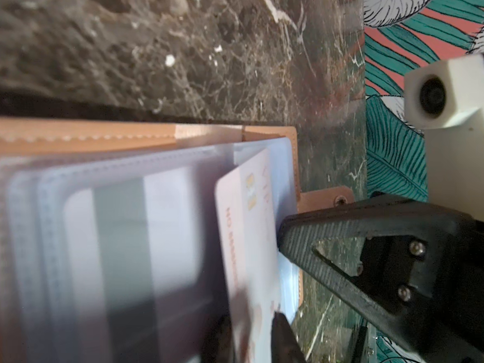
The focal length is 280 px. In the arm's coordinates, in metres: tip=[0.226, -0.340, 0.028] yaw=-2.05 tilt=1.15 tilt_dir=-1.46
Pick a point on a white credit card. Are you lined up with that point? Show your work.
White credit card: pixel (247, 257)
Spot straight below the gripper: (206, 319)
Error right in the picture ≈ 0.007 m
Error up in the picture ≈ 0.021 m
Picture right, in the arm's axes = (cos(yaw), sin(yaw)) = (cos(-2.05), sin(-2.05)) = (-0.461, -0.887)
Picture up, in the arm's axes = (-sin(yaw), cos(yaw)) = (0.887, -0.461)
Move = error right × picture right + error up × picture up = 0.007 × (-0.461, -0.887) + 0.021 × (0.887, -0.461) = (0.015, -0.016) m
Goal = tip + move = (0.226, -0.340) + (0.015, -0.016) = (0.241, -0.356) m
Length of the move = √(0.015² + (-0.016)²) = 0.022 m
Lined up (within 0.02 m)? 0.022 ≥ 0.02, so no
